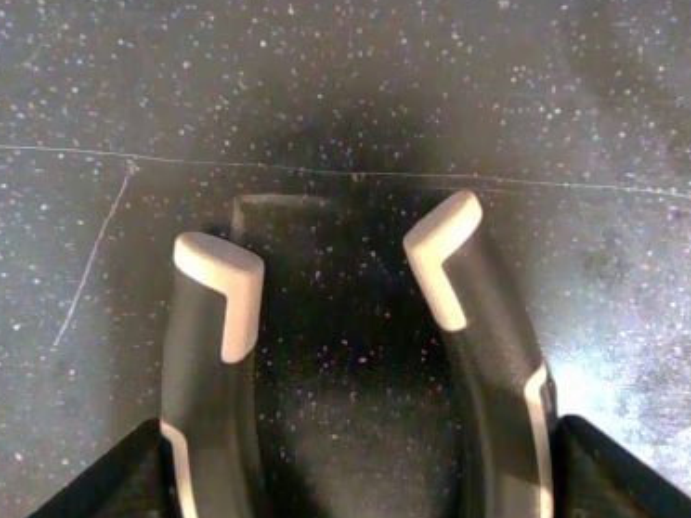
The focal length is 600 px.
**Question:** How far back from the lens is the point at (433, 431)? (Unit: meters)
**Answer:** 0.099

**Question:** For this image, is the point at (415, 284) less than 0.17 m away from the camera?
**Answer:** yes

**Question:** In this picture, how far from the camera is the point at (621, 290)? (Unit: meters)
**Answer:** 0.098

**Question:** Range to the point at (352, 346)? (Unit: meters)
**Answer:** 0.097

